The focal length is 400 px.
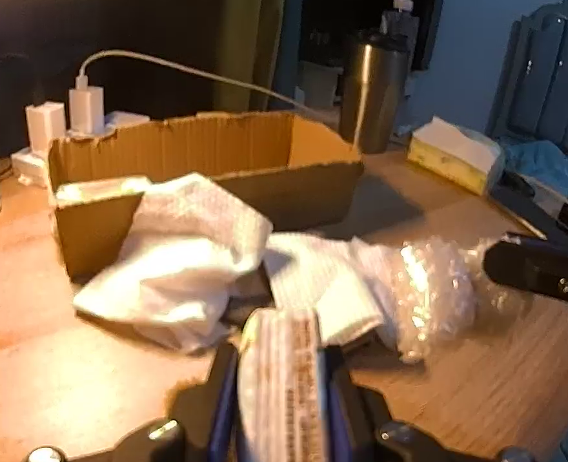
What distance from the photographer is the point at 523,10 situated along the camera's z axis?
1.570 meters

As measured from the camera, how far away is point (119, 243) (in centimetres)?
26.2

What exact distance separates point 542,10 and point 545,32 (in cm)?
12.4

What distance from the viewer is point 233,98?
1.041 meters

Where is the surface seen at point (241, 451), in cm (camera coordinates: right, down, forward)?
(-1.0, 5.3, 8.4)

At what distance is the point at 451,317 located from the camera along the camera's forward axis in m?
0.141

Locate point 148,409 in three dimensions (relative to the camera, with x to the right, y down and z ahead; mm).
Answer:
(-73, 96, 189)

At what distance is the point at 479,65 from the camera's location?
1.822 meters

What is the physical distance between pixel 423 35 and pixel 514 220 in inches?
60.96

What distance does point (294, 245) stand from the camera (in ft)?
0.920

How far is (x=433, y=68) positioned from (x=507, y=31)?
485 mm

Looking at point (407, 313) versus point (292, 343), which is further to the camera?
point (407, 313)

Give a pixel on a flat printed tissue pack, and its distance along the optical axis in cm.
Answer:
(283, 423), 8.8 cm

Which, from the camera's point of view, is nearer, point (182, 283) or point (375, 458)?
point (375, 458)

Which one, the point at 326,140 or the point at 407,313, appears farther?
the point at 326,140

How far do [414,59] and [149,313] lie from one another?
1.840 m

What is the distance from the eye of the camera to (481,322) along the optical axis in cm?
15.2

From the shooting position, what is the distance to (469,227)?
40.6 cm
